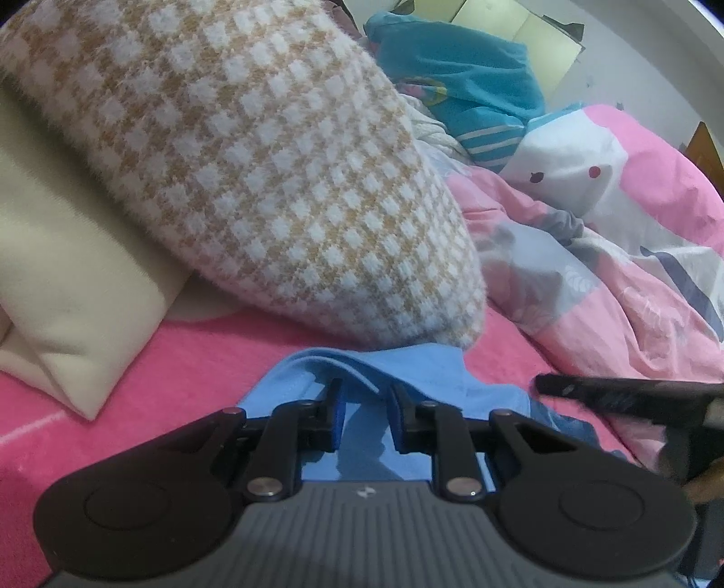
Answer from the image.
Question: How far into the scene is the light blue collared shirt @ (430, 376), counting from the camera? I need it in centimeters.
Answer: Roughly 17.5cm

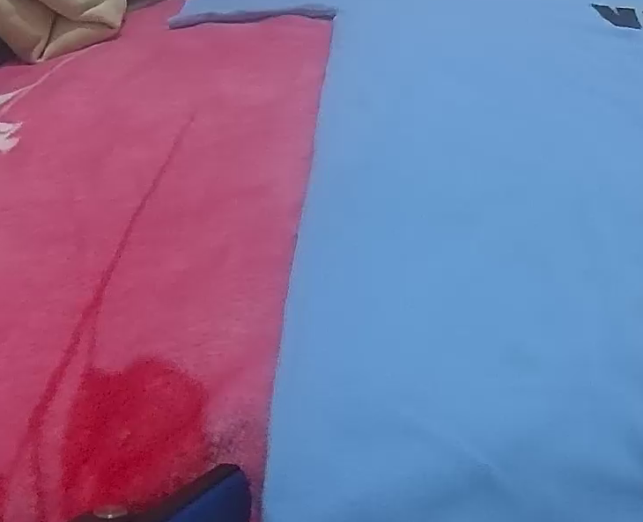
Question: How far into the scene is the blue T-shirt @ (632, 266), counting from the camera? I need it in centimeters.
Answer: Roughly 18.1cm

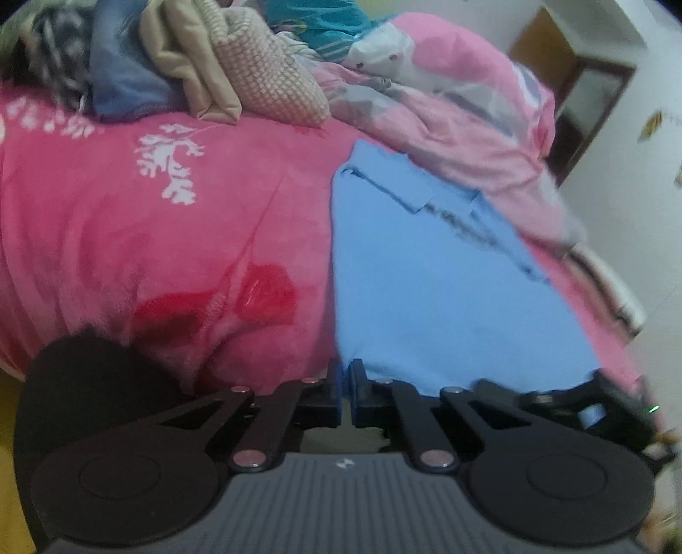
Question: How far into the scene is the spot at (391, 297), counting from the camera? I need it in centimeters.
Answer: Roughly 25.4cm

